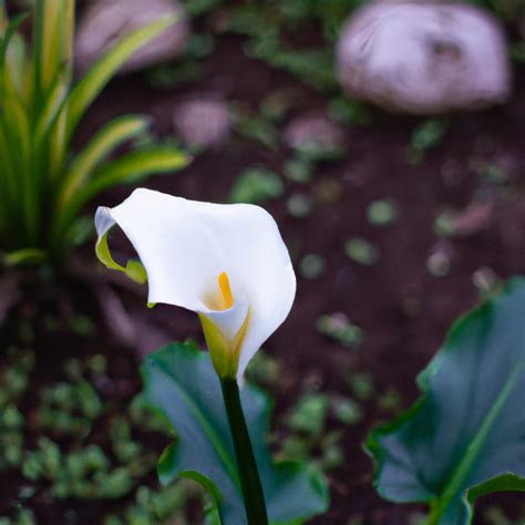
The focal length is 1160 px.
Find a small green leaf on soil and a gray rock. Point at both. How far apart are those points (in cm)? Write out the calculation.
Small green leaf on soil: at (256, 186), depth: about 124.8 cm
Gray rock: at (203, 122), depth: about 132.7 cm
Offset across the image: about 10.0 cm
Depth offset = 132.7 - 124.8 = 7.9 cm
Straight-line distance = sqrt(offset across the image^2 + depth offset^2) = sqrt(10.0^2 + 7.9^2) = 12.7 cm
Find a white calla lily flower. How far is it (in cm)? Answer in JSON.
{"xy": [208, 268], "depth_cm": 71.9}
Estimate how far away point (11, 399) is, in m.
1.06
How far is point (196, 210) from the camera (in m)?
0.72
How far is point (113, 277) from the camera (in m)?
1.13
